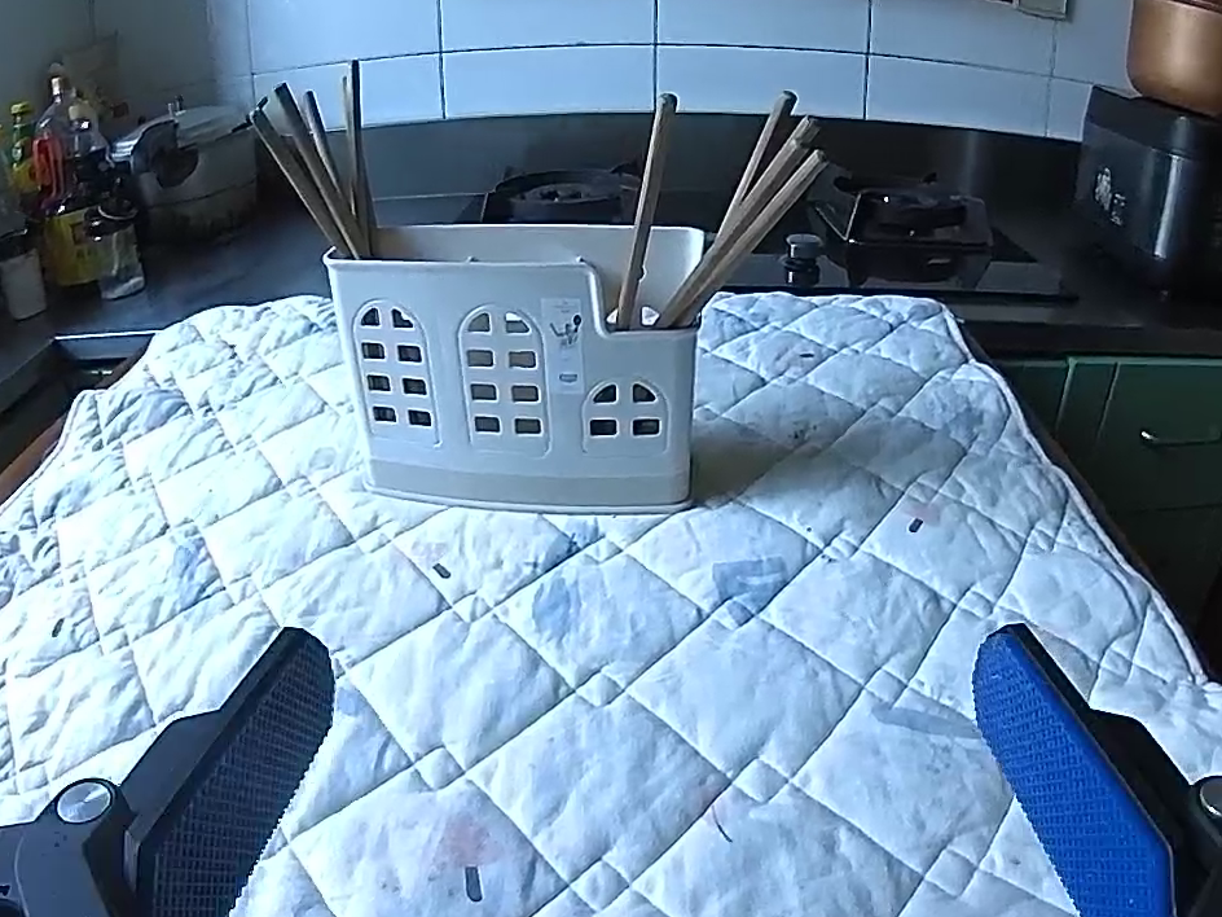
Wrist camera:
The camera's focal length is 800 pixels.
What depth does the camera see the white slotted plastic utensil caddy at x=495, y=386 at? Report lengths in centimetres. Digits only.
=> 40.4
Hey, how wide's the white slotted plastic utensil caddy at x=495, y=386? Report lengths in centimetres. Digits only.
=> 18.5
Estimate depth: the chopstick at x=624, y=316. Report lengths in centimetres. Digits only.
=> 38.9
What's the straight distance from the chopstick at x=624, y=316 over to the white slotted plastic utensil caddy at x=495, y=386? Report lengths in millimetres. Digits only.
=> 76
